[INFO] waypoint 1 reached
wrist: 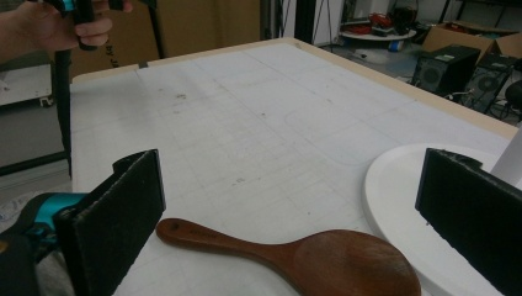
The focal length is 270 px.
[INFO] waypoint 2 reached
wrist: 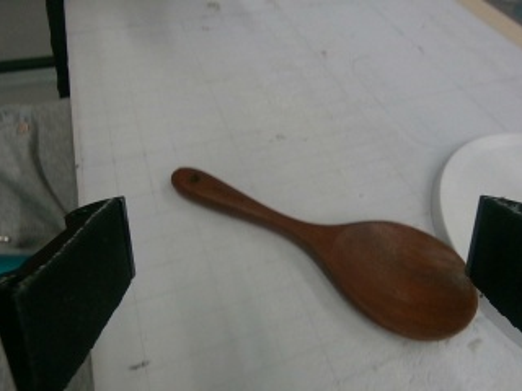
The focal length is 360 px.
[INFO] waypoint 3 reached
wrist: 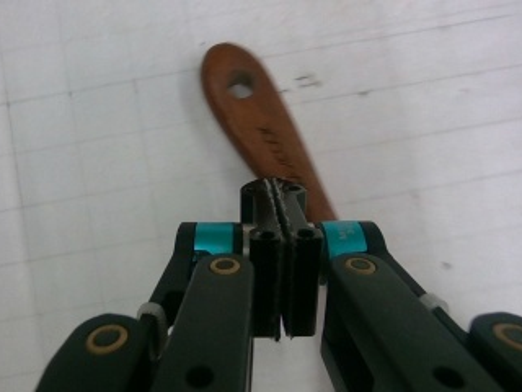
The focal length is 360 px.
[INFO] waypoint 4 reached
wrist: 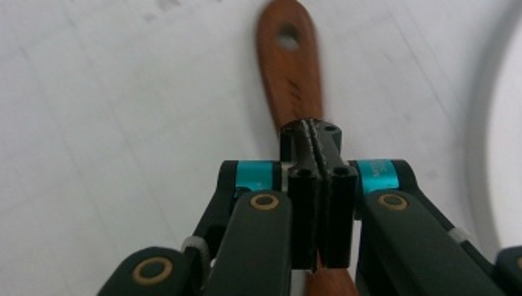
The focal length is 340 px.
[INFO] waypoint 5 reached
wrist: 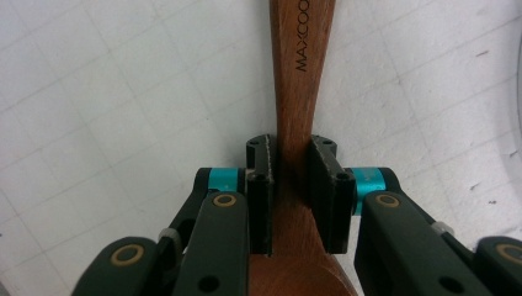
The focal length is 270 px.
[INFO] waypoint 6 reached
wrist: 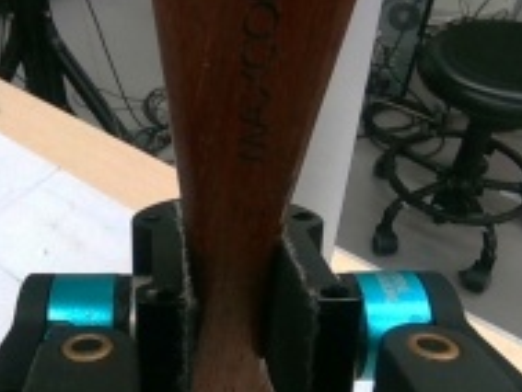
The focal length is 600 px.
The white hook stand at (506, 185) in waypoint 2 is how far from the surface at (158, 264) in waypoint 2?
26.3 cm
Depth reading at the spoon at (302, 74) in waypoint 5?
7.9 cm
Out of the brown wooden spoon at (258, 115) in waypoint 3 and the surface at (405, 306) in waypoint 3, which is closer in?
The surface at (405, 306) in waypoint 3
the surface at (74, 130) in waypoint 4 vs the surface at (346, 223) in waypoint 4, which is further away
The surface at (74, 130) in waypoint 4
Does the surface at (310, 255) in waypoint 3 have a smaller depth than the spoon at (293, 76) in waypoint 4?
Yes
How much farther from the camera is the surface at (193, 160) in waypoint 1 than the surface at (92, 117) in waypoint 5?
21.9 cm
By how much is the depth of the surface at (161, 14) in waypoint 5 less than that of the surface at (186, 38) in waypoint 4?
3.7 cm
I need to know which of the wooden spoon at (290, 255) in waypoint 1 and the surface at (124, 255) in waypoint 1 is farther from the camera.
The wooden spoon at (290, 255) in waypoint 1
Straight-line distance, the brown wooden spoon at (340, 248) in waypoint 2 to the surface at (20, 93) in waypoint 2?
138.6 cm
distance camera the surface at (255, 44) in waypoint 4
13.4 cm
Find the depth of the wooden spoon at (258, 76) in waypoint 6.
7.0 cm
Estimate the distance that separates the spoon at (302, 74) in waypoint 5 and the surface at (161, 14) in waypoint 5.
6.0 cm
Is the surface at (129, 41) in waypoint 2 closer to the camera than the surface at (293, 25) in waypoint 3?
No
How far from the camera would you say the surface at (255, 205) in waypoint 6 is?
8.4 cm
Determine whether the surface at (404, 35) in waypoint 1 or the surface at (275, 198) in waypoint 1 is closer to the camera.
The surface at (275, 198) in waypoint 1
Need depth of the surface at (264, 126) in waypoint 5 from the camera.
10.6 cm
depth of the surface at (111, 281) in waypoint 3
12.3 cm
